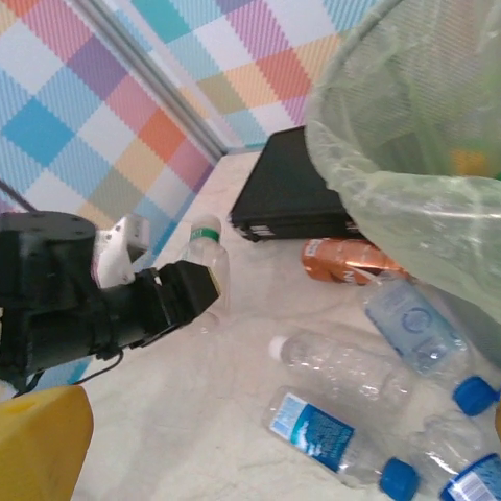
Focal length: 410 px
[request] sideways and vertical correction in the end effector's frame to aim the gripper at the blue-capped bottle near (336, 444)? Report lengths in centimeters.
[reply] right: 4.2 cm / down: 24.2 cm
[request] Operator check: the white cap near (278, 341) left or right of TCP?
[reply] left
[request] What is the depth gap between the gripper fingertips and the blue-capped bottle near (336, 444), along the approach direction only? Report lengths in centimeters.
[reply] 18.3 cm
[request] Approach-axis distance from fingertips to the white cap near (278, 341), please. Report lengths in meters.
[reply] 0.319 m
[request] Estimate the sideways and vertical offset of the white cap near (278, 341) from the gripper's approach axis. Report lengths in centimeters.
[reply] left: 1.3 cm / down: 23.6 cm
